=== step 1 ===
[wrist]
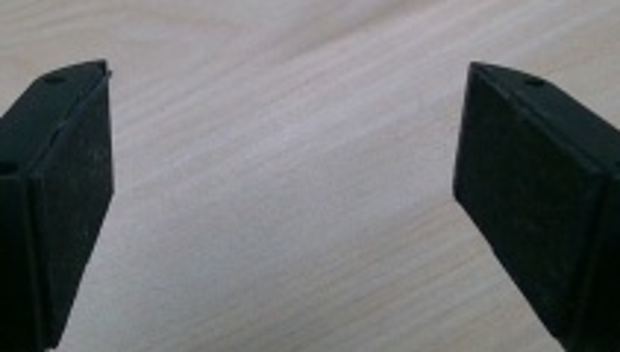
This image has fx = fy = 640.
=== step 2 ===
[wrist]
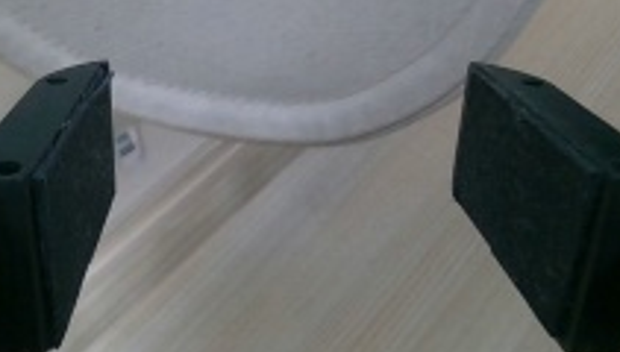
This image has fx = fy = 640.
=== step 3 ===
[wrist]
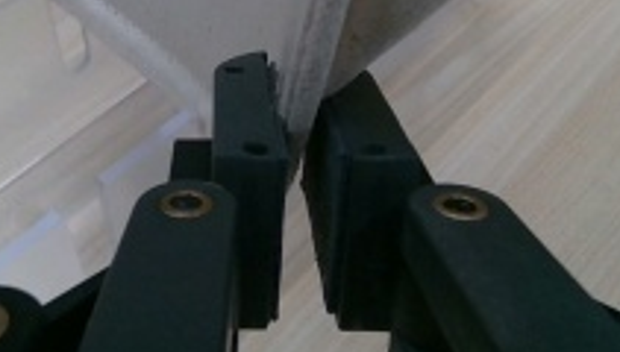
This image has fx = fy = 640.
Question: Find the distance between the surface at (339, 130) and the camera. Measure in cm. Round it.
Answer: 9 cm, roughly.

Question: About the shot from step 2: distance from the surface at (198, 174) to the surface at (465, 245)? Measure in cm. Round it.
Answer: Around 11 cm.

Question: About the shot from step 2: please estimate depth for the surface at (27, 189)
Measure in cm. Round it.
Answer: It's about 7 cm away.

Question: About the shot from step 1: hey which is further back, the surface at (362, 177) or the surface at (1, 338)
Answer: The surface at (362, 177), it's more distant.

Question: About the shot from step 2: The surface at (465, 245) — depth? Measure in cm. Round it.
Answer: About 25 cm from the camera.

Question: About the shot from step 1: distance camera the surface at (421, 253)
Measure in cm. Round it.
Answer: Maybe 16 cm.

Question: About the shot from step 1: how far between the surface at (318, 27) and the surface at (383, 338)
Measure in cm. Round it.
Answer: ~9 cm

